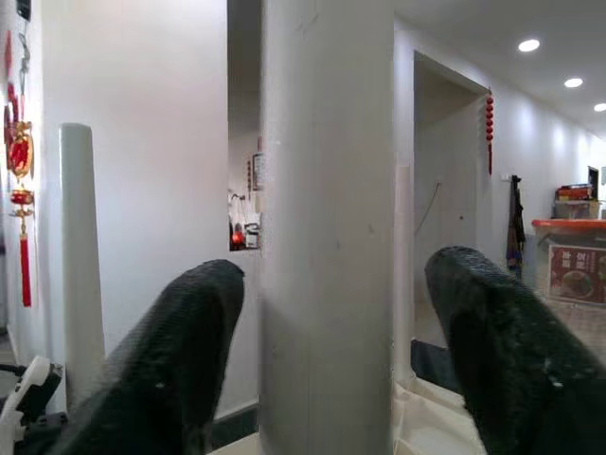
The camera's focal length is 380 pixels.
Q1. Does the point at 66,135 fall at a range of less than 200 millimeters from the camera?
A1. no

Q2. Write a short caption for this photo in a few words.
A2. Gripper facing an upright pole indoors

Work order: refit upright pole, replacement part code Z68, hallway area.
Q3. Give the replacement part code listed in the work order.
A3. Z68

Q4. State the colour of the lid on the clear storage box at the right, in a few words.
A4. orange-red

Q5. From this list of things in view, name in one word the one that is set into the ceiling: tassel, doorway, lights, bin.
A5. lights

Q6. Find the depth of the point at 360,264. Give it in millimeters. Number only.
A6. 83

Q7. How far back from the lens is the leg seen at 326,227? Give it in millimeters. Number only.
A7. 83

